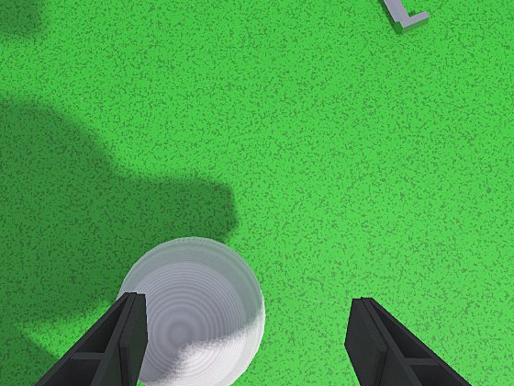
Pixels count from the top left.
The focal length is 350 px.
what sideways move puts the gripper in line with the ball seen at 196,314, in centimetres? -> left 1.5 cm
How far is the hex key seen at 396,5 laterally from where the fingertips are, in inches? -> right 3.2 in
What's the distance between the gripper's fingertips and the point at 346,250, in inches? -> 3.5 in
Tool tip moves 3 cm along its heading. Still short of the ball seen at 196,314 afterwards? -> no
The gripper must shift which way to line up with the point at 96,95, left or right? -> left
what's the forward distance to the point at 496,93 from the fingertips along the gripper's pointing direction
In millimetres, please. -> 102 mm
